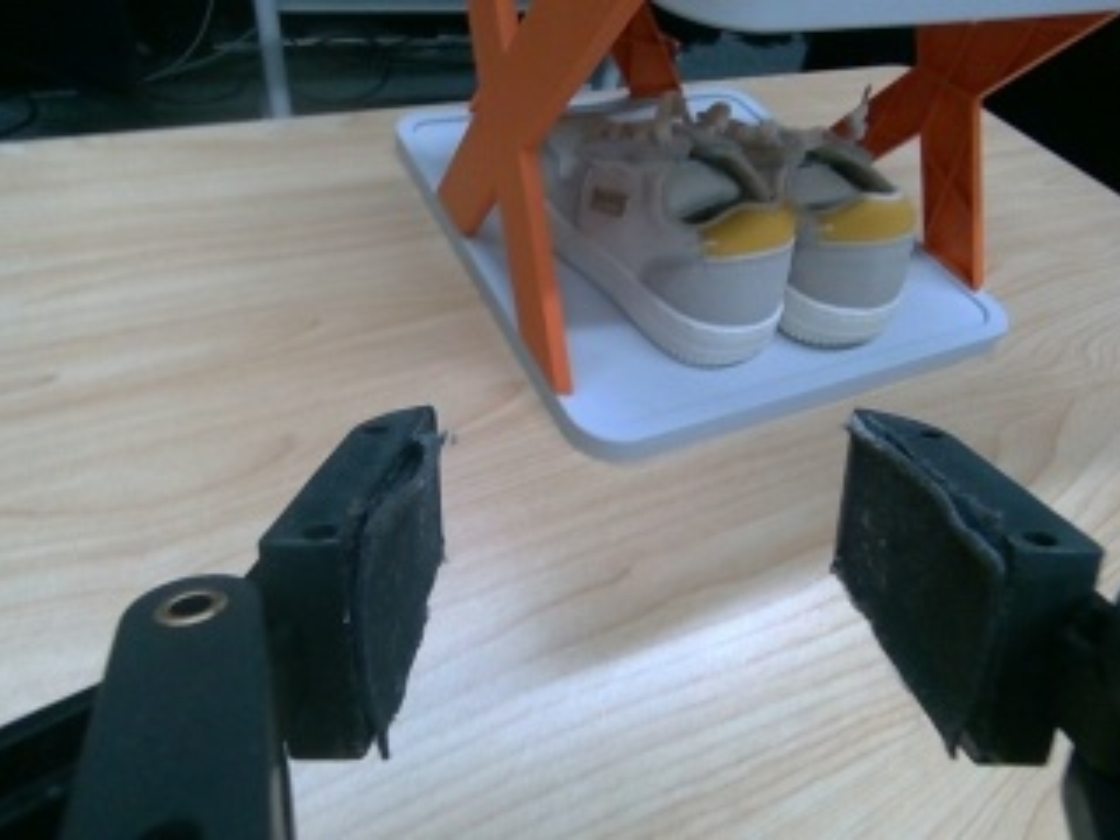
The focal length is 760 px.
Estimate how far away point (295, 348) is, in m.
0.310
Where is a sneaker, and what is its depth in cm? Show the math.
Location: (670, 218)
Edge pixels: (609, 291), (739, 150)
Size in pixels = √((739 − 609)² + (291 − 150)²) = 192 px
Physical size ≈ 8.0 cm
Distance = focal length × physical size ÷ size in pixels = 760 × 8.0 ÷ 192 = 31.7 cm
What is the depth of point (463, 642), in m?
0.235
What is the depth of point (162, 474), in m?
0.260
